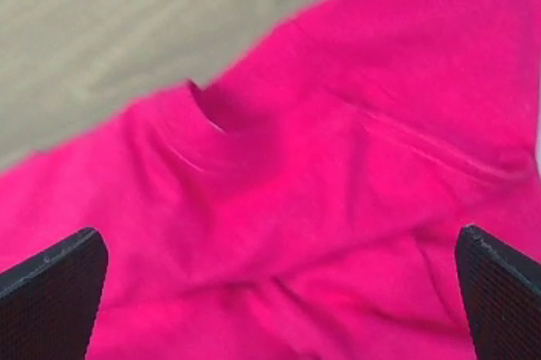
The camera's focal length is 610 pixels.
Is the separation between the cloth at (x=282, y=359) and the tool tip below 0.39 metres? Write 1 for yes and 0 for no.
1
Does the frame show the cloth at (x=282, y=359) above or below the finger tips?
below
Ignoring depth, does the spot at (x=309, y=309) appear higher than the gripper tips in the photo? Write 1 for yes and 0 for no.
0
